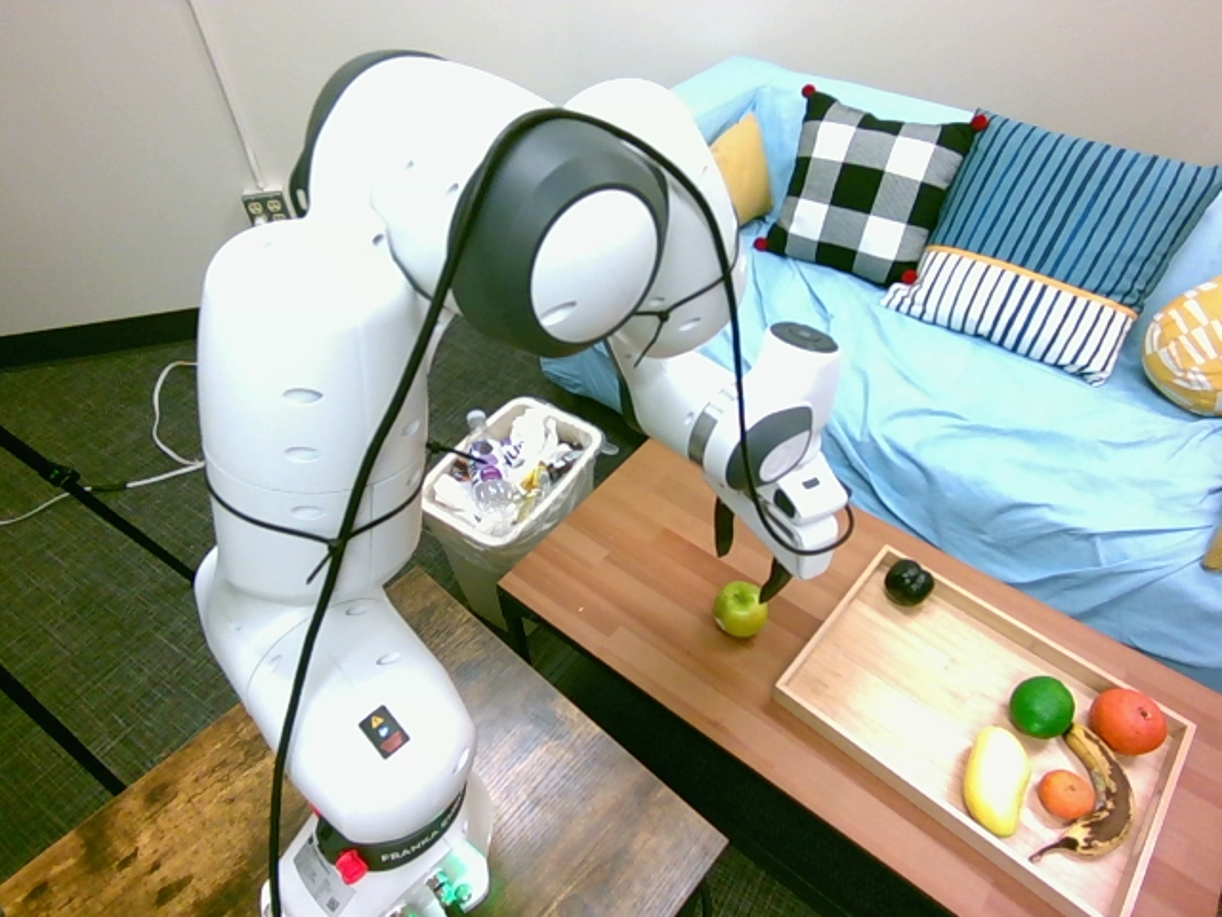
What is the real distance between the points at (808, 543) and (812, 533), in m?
0.011
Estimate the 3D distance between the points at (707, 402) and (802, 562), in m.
0.221
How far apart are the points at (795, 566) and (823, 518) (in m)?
0.065
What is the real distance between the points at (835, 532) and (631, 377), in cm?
27.7
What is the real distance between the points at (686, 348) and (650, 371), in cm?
18.3
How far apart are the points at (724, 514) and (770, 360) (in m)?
0.276
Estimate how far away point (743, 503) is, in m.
0.872
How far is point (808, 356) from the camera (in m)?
0.701
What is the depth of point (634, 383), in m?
0.722
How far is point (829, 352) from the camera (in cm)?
70.8
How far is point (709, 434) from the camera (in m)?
0.691
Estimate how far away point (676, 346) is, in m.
0.526
